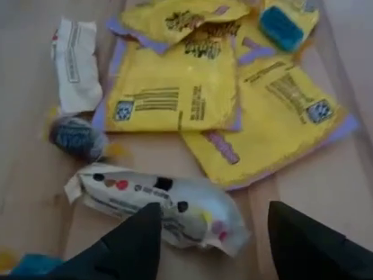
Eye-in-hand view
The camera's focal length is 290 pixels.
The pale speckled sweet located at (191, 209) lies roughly 0.7 cm from the fingertips.
